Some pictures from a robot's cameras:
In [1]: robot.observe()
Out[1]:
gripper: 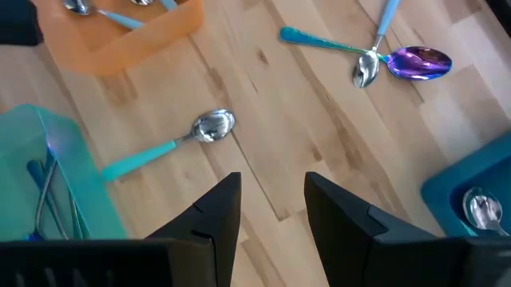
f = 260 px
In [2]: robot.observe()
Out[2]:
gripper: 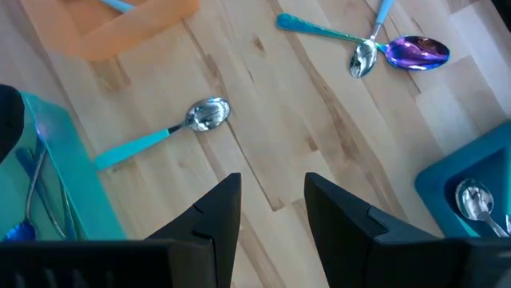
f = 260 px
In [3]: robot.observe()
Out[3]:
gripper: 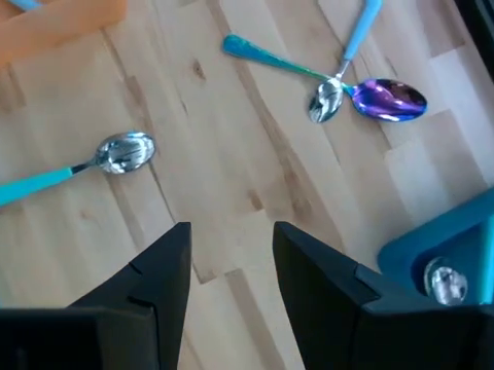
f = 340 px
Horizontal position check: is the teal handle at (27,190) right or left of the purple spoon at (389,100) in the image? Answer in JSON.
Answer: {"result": "left"}
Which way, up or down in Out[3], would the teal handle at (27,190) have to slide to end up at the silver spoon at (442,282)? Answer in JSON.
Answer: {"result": "down"}
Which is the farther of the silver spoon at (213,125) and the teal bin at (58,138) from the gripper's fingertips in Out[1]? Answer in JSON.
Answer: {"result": "teal bin"}
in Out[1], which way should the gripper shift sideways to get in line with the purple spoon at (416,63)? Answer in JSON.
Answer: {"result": "right"}
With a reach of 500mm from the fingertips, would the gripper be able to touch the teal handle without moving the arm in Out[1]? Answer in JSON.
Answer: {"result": true}
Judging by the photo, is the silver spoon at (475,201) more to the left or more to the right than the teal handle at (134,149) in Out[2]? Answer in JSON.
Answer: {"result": "right"}
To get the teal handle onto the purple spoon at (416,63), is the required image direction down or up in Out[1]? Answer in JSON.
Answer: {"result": "up"}
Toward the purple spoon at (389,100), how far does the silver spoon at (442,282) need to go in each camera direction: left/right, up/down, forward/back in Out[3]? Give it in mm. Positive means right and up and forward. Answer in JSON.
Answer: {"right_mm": -44, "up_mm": 172, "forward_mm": 10}
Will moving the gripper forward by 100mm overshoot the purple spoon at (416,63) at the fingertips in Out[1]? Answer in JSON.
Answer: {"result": false}
